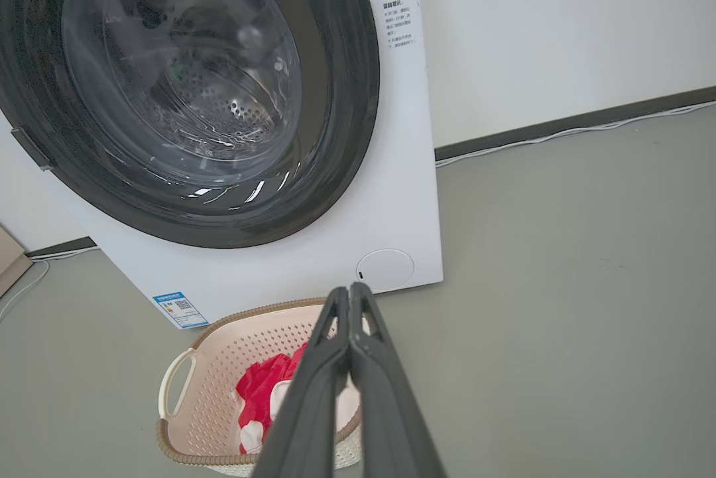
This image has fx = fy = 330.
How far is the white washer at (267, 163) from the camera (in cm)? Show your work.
Actual span: about 61.5 cm
Edges: (36, 163), (433, 163)
Span in the image = 433 - 36 = 397 px
Distance from the camera = focal length * actual span / span in the image = 330 * 61.5 / 397 = 51.1 cm
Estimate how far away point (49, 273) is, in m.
1.320
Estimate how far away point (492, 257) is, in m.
0.735
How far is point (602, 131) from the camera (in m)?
1.005
